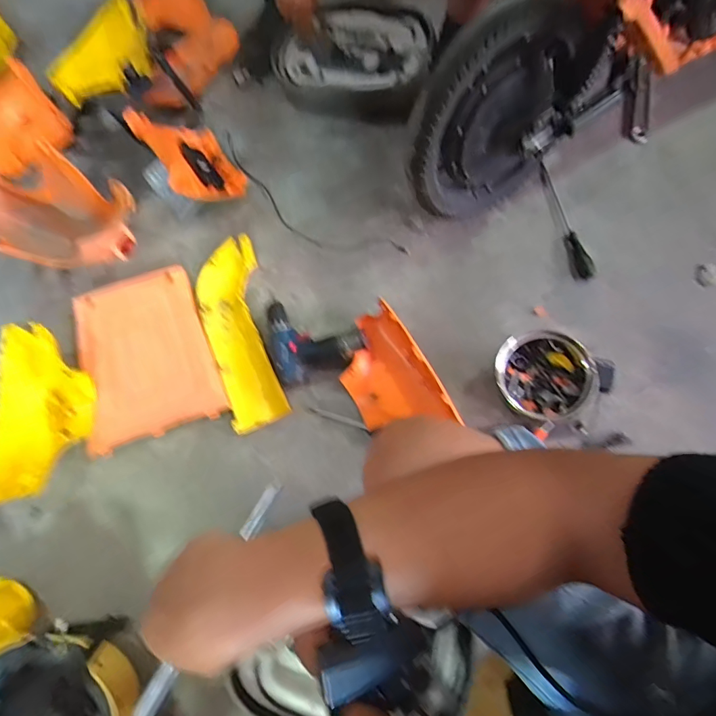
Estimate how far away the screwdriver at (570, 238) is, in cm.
97.8
